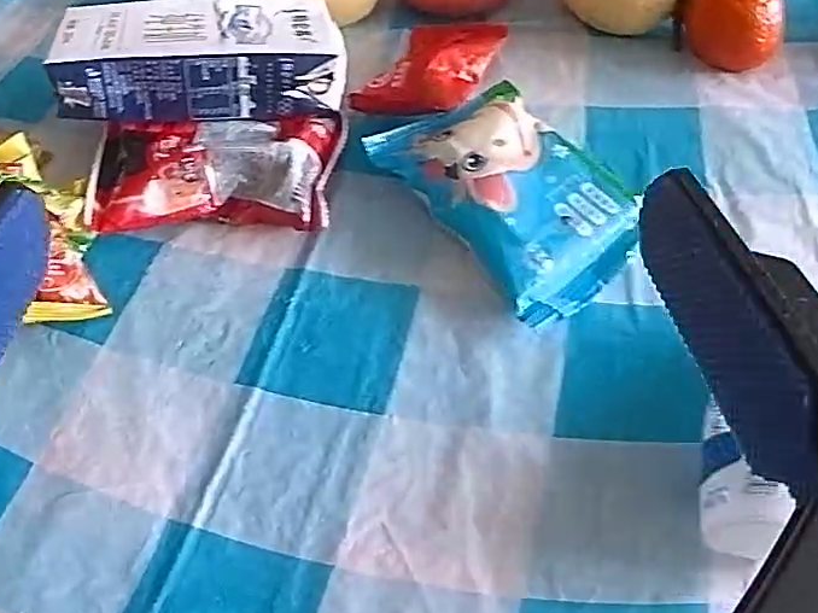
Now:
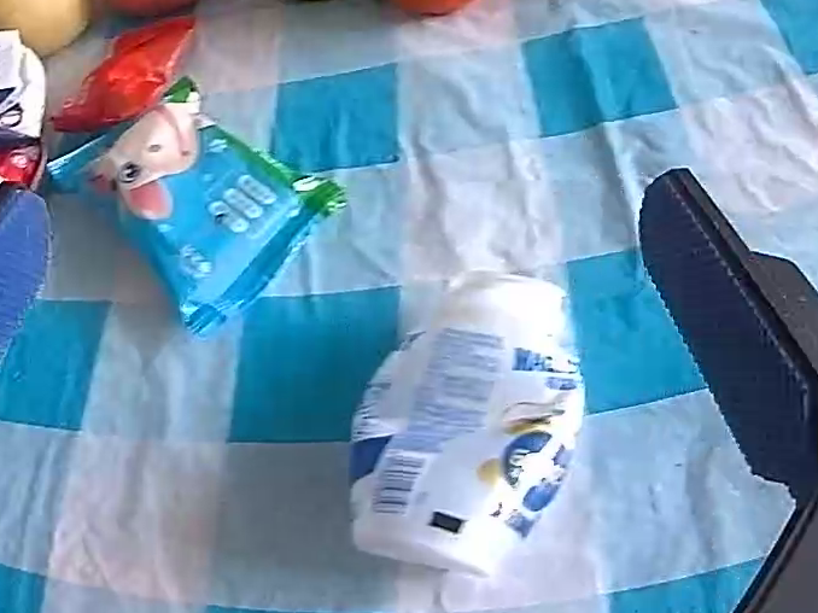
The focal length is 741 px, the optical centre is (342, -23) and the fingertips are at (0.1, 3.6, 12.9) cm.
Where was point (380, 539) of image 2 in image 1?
[713, 533]
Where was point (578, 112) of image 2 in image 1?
out of view
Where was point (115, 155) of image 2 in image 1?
[456, 142]
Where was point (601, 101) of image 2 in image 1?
out of view
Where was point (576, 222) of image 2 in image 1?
out of view
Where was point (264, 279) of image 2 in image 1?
[600, 283]
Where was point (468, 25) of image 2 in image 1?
[758, 86]
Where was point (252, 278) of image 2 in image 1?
[588, 281]
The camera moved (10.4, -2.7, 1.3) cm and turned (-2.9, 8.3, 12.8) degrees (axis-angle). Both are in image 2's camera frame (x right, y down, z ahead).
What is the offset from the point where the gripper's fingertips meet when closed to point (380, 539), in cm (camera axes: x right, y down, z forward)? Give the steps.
Same point in image 1: (713, 533)
Lens distortion: too large to triangulate
Estimated depth ≈ 14.0 cm
Right of the camera ≈ 0.9 cm
Down from the camera ≈ 13.5 cm
From the fingertips = (right, down, depth) - fingertips = (0.9, 13.5, 14.0) - (0.1, 3.6, 12.9) = (0.8, 9.9, 1.1) cm
Is that point where the fingertips would close? no
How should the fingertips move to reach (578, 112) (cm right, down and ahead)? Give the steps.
Same point in image 1: out of view, so can't triangulate
Estimated depth ≈ 27.5 cm
Right of the camera ≈ 9.2 cm
Down from the camera ≈ 5.3 cm
From the fingertips = (right, down, depth) - fingertips = (9.2, 5.3, 27.5) - (0.1, 3.6, 12.9) = (9.1, 1.7, 14.6) cm
Is that point where the fingertips would close? no
